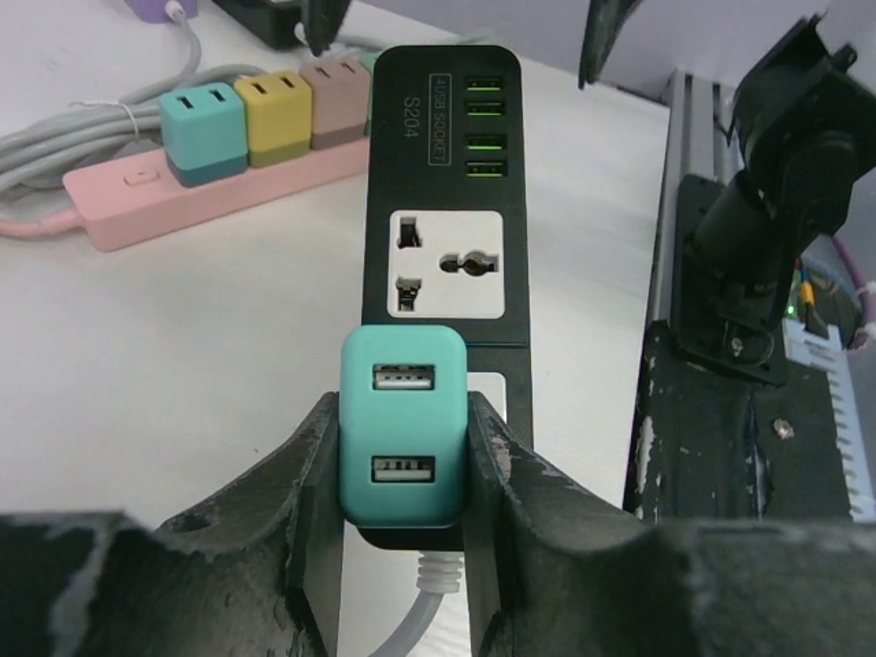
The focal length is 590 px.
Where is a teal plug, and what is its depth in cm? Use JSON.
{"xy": [403, 359], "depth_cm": 11.7}
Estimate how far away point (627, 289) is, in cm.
39.0
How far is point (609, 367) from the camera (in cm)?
34.4
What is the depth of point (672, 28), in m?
0.599
